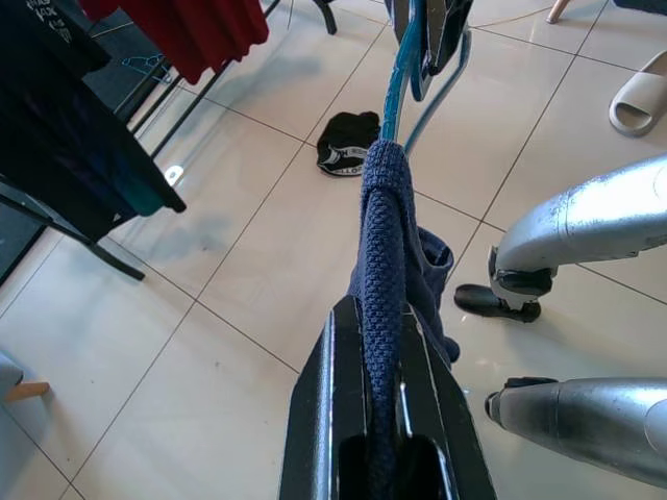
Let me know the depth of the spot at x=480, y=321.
96.8 cm
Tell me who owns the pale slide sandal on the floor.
Can't tell from the photo.
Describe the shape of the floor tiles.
The tiles are flat with straight edges and square corners.
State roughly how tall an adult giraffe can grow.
An adult giraffe can grow to about 5.5 metres tall.
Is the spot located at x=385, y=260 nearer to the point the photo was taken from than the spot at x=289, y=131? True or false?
true
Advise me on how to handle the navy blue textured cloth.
Grip the fabric firmly and lift it gently so that it doesn't snag or stretch.
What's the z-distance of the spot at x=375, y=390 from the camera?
7.3 cm
